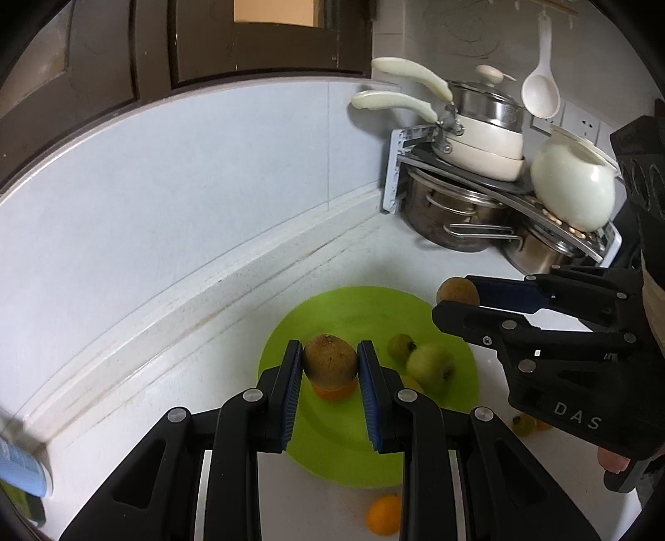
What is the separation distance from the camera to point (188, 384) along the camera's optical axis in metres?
0.229

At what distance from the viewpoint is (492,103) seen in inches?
9.79

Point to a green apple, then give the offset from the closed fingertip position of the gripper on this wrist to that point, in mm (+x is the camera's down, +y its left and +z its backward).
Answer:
(430, 366), offset (38, -87, -70)

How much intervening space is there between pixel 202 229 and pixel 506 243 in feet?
1.577

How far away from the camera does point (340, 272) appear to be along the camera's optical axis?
35.6 cm

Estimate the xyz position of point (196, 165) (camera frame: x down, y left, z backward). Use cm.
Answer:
(-11.3, 12.8, -20.3)

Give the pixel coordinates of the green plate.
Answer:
(357,310)

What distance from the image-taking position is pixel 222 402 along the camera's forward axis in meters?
0.219

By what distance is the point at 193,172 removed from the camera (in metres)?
0.205

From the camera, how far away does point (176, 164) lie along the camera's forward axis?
18.7cm

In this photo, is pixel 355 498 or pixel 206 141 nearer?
pixel 355 498

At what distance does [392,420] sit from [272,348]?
19.2 cm

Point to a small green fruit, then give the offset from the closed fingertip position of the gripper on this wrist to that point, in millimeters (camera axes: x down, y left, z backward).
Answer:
(522, 424), offset (106, -192, -40)

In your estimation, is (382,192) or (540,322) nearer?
(540,322)

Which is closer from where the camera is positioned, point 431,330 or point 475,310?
point 475,310

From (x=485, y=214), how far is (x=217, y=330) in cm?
41.0

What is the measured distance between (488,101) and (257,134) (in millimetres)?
327

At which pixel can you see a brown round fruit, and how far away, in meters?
[330, 361], 0.106 meters

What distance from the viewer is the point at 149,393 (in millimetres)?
214

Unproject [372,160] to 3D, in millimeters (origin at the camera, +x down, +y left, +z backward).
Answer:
(-210, -73, -400)

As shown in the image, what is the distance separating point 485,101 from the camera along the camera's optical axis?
25.2 centimetres
